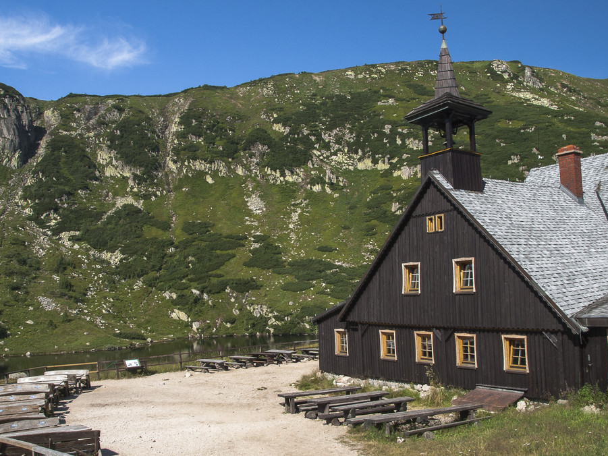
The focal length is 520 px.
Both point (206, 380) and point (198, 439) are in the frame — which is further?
point (206, 380)

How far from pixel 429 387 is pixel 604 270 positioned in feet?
25.1

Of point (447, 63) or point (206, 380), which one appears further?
point (206, 380)

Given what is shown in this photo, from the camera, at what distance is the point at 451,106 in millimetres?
20989

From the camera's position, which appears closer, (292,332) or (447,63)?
(447,63)

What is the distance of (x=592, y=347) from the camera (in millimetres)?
15625

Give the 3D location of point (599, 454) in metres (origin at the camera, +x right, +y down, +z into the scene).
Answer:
(5.29, 4.06, 9.25)

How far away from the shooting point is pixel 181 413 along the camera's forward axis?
19.3m

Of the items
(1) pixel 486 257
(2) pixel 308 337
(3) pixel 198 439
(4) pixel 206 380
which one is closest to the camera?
(3) pixel 198 439

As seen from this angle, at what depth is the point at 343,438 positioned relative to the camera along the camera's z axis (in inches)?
555

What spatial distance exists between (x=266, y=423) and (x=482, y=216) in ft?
34.1

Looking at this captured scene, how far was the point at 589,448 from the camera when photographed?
963 centimetres

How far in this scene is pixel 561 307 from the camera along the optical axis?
15593 mm

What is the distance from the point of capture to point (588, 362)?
15610mm

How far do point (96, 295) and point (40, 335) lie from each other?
11.4 metres

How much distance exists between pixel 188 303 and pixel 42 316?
16.4m

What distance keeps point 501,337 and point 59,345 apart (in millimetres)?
49457

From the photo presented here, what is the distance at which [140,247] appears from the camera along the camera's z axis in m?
78.3

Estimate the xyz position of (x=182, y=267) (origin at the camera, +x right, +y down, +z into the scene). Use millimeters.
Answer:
(-17093, 5563, 73125)

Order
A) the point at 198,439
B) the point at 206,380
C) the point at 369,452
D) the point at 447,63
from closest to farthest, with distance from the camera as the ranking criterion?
the point at 369,452
the point at 198,439
the point at 447,63
the point at 206,380

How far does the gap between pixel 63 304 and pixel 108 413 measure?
48.0 meters

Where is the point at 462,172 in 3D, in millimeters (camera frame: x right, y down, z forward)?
(6308, -2213, 20580)

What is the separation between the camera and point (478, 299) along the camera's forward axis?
18222 millimetres
